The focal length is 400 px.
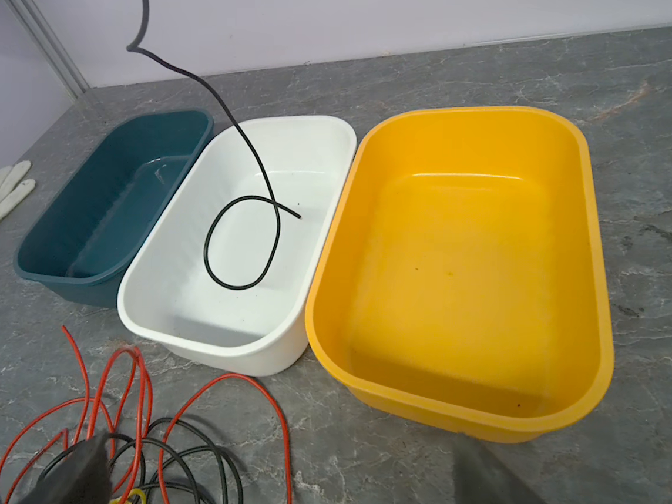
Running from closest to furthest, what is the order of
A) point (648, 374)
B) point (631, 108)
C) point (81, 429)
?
point (648, 374)
point (81, 429)
point (631, 108)

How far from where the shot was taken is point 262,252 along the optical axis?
38.4cm

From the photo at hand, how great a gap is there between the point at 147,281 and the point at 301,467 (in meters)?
0.189

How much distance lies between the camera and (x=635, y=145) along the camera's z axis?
0.383m

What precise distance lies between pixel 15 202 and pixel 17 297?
0.202 m

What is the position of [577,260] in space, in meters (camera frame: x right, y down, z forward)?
(0.150, 0.004, 0.277)

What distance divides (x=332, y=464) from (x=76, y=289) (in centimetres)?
26.3

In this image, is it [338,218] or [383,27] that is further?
[383,27]

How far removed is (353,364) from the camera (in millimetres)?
301

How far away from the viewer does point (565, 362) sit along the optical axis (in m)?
0.270

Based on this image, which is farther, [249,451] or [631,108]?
[631,108]

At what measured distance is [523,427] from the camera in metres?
0.204

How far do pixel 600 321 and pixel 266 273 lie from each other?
244 mm

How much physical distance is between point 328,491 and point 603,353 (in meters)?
0.172

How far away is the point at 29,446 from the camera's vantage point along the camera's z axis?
309mm

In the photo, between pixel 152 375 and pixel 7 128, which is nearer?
pixel 152 375

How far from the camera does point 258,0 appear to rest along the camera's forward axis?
1.903ft

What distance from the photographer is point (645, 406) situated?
26.4 centimetres

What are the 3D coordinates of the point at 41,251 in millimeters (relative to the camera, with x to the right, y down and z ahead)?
(-318, 0, 384)

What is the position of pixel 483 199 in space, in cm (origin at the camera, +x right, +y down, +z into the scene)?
(12.7, -4.5, 37.1)

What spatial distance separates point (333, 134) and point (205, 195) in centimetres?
14.4

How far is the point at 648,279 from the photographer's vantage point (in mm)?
310

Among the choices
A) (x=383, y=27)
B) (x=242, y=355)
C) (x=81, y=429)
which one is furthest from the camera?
(x=383, y=27)
